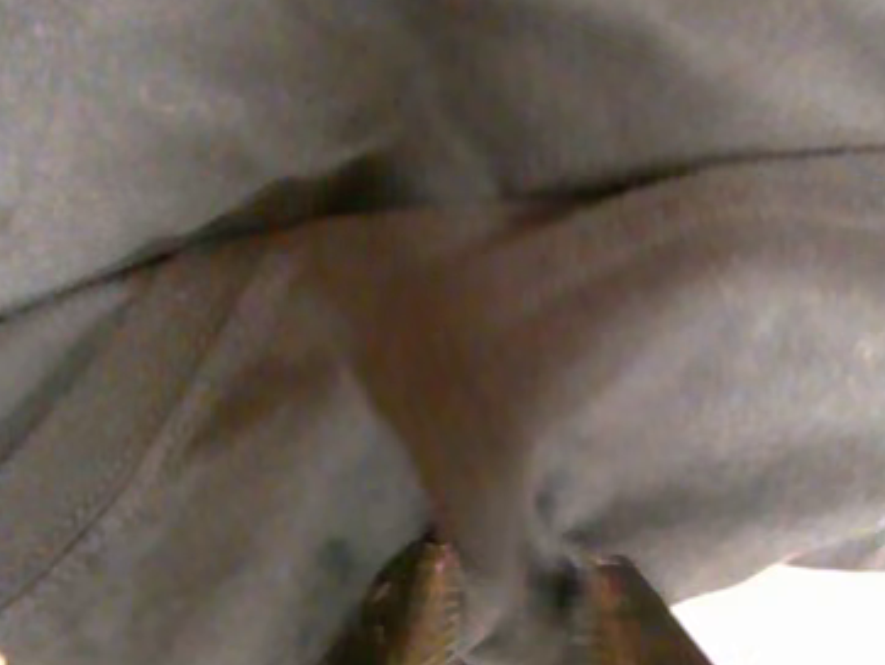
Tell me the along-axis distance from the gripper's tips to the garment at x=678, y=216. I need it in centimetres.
6.5 centimetres

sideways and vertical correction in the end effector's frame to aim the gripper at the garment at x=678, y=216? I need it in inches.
1.1 inches right and 0.9 inches up

